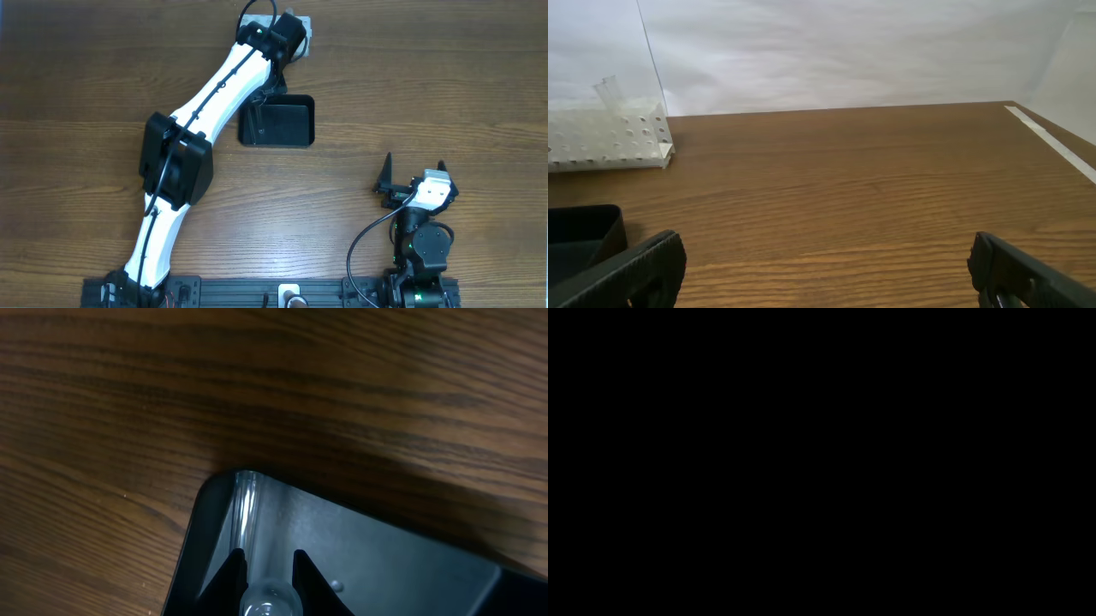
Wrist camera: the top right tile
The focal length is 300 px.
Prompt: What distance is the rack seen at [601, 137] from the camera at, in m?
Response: The rack seen at [601, 137] sits about 0.415 meters away.

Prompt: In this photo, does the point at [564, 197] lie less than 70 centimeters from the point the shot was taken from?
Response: Yes.

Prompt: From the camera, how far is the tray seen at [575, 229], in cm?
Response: About 31.6 centimeters from the camera.

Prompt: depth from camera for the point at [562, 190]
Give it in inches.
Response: Estimated at 15.8 inches.

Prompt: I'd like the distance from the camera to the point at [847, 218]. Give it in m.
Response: About 0.361 meters from the camera.

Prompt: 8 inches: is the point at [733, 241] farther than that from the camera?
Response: Yes.

